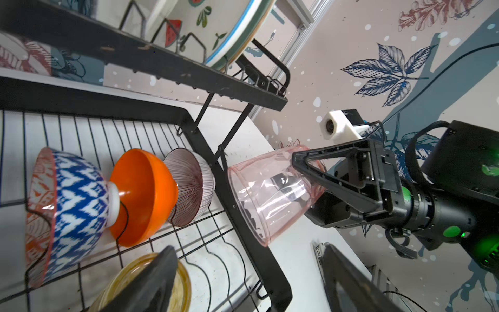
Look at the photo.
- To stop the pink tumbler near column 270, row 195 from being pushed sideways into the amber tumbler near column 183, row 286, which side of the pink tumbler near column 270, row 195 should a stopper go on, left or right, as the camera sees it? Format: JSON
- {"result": "left"}
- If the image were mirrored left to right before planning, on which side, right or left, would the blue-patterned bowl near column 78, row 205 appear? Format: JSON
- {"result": "right"}
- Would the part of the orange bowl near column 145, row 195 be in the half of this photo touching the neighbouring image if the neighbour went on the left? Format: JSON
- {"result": "yes"}
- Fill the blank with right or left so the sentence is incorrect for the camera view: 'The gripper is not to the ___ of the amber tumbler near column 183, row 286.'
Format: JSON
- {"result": "right"}
